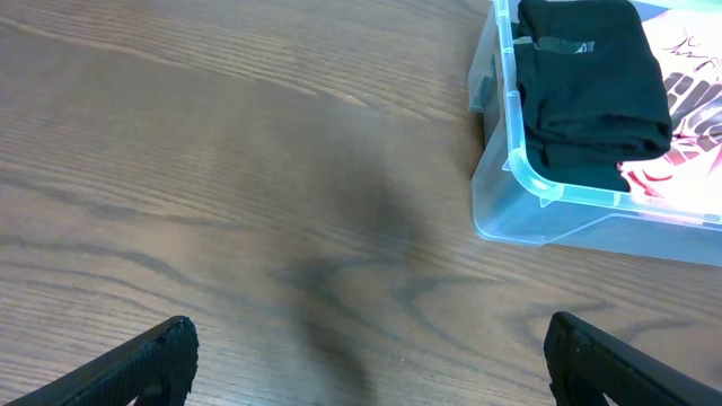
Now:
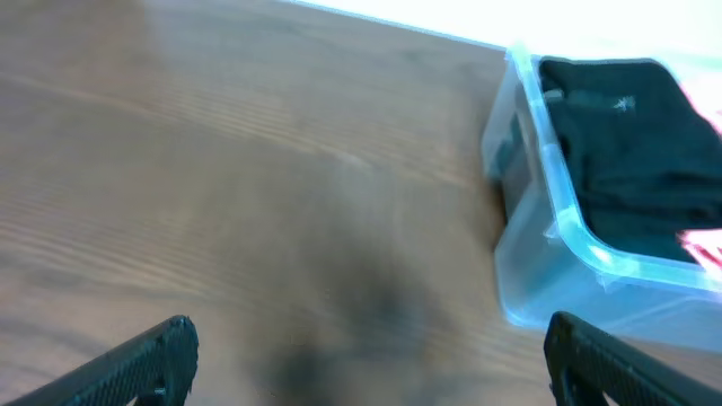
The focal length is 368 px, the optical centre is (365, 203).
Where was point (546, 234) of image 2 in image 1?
[502, 167]
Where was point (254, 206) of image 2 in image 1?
[265, 146]
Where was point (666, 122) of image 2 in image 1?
[616, 66]
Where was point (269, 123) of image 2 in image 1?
[271, 66]
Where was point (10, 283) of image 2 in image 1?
[79, 216]
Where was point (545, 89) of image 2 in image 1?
[518, 35]
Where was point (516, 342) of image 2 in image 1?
[483, 252]
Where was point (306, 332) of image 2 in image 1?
[315, 247]
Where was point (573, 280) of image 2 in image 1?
[524, 202]
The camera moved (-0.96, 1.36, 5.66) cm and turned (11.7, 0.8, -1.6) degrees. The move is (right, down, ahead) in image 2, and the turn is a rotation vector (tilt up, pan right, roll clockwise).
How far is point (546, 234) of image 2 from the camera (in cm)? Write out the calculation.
Same point in image 1: (502, 167)
Lens distortion: small
Corrected for the turn = (502, 167) rotated by (-11.7, -0.8, 1.6) degrees = (496, 246)
Disparity in x = 496 - 546 = -50 px
Pixels from centre = 496 - 365 = 131 px
Depth = (focal length · move right - pixels from centre · move ahead) / disparity = (368 · (-0.96) - 131 · 5.66) / (-50) = (-353.28 - 741.46) / (-50) = -1094.74 / (-50) = 21.9 cm
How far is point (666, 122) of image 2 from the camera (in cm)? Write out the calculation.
Same point in image 1: (616, 66)
Lens distortion: small
Corrected for the turn = (616, 66) rotated by (-11.7, -0.8, 1.6) degrees = (599, 154)
Disparity in x = 599 - 666 = -67 px
Pixels from centre = 599 - 365 = 234 px
Depth = (focal length · move right - pixels from centre · move ahead) / disparity = (368 · (-0.96) - 234 · 5.66) / (-67) = (-353.28 - 1324.44) / (-67) = -1677.72 / (-67) = 25.0 cm
